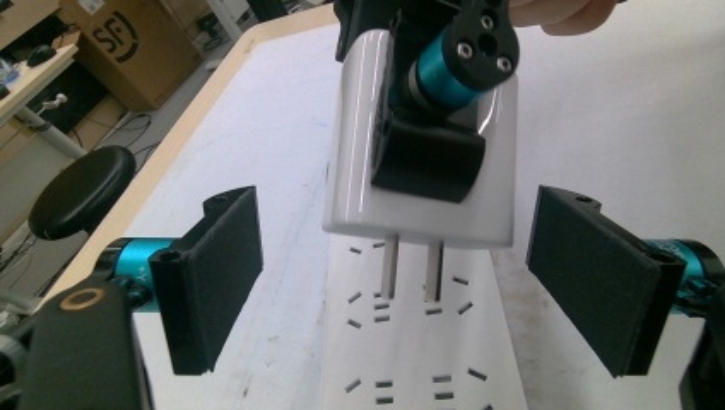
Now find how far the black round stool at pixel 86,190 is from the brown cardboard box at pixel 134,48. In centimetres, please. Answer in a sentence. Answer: The straight-line distance between the brown cardboard box at pixel 134,48 and the black round stool at pixel 86,190 is 181.6 centimetres.
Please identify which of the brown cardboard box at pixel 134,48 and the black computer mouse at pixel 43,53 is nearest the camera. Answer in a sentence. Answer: Depth-wise, of the brown cardboard box at pixel 134,48 and the black computer mouse at pixel 43,53, the nearer is the black computer mouse.
